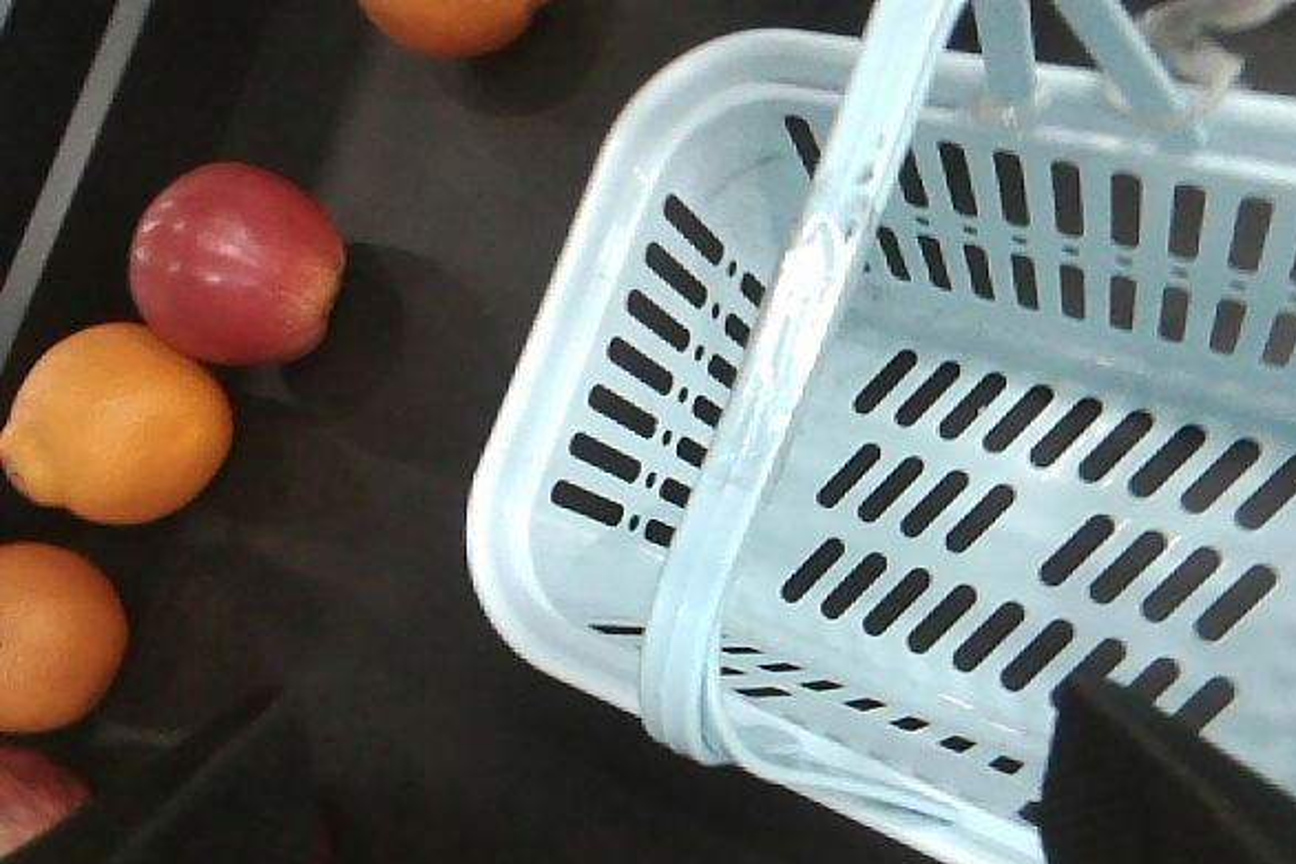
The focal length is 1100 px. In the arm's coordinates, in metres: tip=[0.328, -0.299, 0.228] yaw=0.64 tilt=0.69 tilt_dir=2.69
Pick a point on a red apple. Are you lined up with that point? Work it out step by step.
Red apple: at (235, 261)
Going straight down, the gripper lands at: (933, 741)
Error right in the image ~ -0.289 m
Error up in the image ~ 0.198 m
Image right, in the arm's axes = (cos(yaw), sin(yaw)) = (cos(0.64), sin(0.64)) = (0.802, 0.597)
Image up, in the arm's axes = (-sin(yaw), cos(yaw)) = (-0.597, 0.802)
Move = error right * image right + error up * image up = -0.289 * (0.802, 0.597) + 0.198 * (-0.597, 0.802) = (-0.350, -0.014) m
Goal = tip + move = (0.328, -0.299) + (-0.350, -0.014) = (-0.022, -0.313) m
Distance to move = sqrt((-0.350)**2 + (-0.014)**2) = 0.350 m
Lined up (within 0.02 m)? 0.350 >= 0.02, so no
